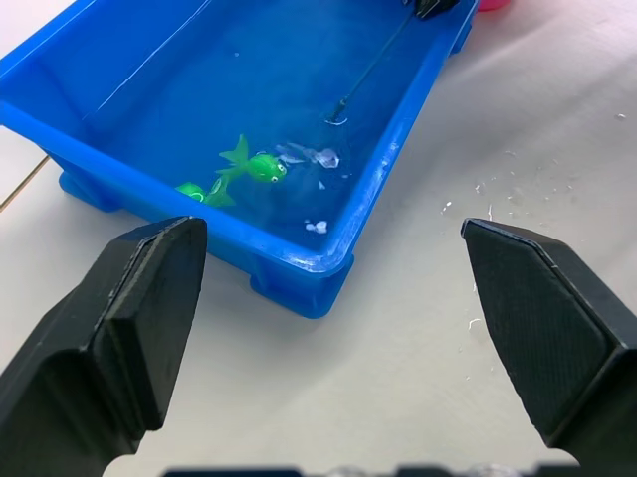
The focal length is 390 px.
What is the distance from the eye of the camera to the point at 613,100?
0.910 ft

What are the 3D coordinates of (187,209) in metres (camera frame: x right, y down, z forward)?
(-0.051, -0.011, 0.154)

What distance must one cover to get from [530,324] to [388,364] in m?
0.13

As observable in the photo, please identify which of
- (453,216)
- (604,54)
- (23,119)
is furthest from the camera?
(604,54)

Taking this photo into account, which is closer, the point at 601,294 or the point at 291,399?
the point at 601,294

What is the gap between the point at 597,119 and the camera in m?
0.27

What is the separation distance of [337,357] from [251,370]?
4.3 cm

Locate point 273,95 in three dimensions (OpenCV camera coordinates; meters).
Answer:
(-0.029, -0.093, 0.256)

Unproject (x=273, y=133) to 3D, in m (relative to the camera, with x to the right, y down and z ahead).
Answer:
(-0.028, -0.064, 0.241)

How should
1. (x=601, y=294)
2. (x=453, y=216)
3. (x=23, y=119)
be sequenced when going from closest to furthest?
(x=601, y=294)
(x=23, y=119)
(x=453, y=216)

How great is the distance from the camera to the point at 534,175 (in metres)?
0.25

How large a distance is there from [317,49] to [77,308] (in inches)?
10.36

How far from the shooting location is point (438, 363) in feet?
0.63

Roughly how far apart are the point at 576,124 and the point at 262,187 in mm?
220

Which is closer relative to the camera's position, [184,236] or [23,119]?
[184,236]

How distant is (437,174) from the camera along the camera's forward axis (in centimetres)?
24.3

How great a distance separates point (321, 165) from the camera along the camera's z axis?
0.766 feet

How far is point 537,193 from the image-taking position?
240 millimetres

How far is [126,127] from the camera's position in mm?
241

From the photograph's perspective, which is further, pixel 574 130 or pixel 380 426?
pixel 574 130

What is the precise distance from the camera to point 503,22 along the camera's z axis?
0.32 m

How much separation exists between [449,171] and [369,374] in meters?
0.13

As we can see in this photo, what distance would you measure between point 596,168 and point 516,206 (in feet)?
0.22
